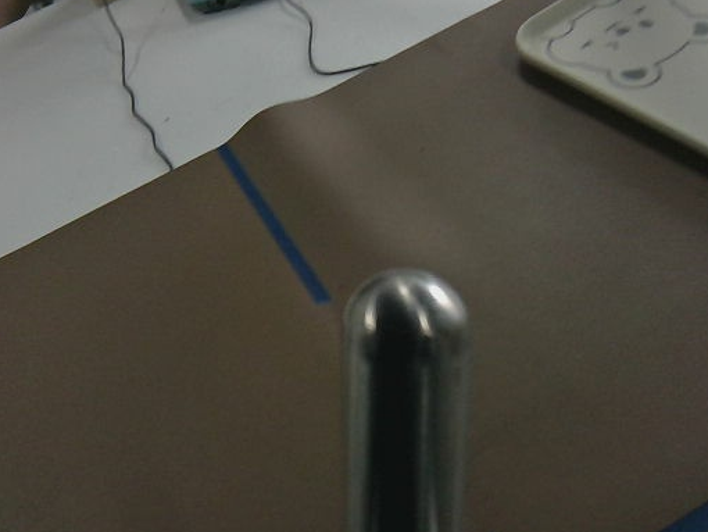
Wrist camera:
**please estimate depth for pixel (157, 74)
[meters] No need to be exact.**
0.71 m.

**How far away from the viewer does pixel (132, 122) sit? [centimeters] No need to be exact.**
66 cm.

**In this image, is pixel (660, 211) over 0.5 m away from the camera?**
No.

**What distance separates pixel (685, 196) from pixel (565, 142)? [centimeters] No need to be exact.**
8 cm.

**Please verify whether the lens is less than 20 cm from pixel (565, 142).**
No.

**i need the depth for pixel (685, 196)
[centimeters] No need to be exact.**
38 cm.

